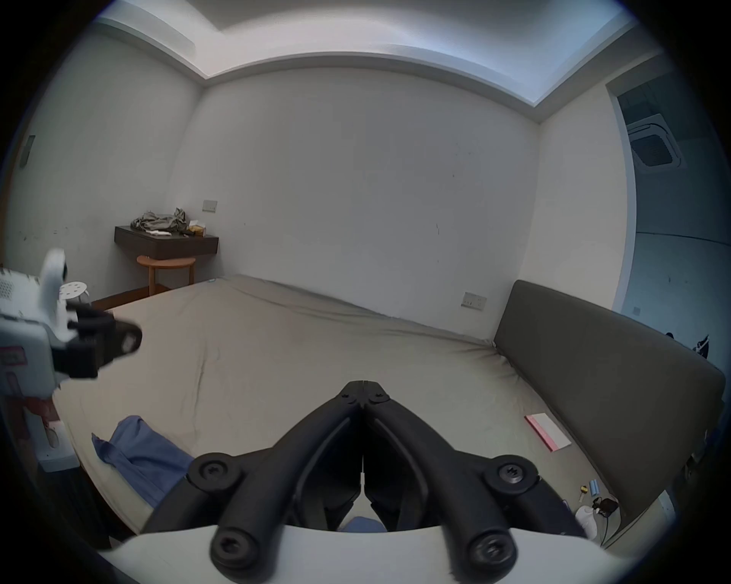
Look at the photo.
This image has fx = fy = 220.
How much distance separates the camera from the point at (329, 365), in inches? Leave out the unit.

29.3

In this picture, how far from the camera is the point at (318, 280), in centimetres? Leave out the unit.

146.2

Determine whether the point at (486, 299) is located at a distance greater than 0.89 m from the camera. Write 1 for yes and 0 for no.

1

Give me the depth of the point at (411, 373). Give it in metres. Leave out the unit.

0.817

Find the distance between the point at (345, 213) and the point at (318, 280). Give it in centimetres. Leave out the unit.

48.9

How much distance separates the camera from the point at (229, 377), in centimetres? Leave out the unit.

52.0

